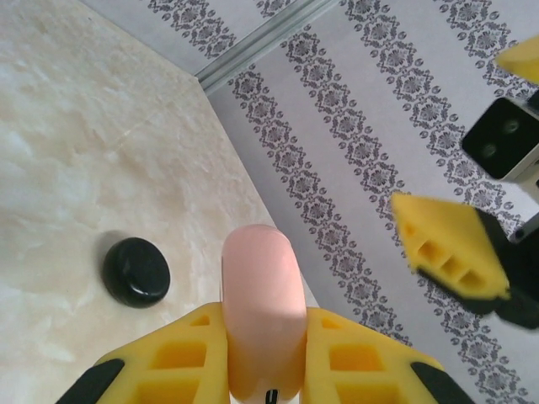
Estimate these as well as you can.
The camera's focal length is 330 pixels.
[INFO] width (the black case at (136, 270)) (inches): 1.8
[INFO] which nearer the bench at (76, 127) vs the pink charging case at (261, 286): pink charging case
